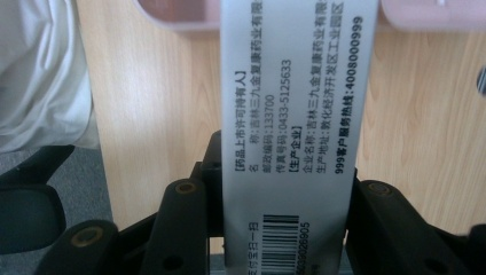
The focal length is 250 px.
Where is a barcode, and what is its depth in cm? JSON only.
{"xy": [281, 226], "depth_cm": 7.2}
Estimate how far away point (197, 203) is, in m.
0.068
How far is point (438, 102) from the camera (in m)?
0.338
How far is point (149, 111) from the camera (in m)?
0.299
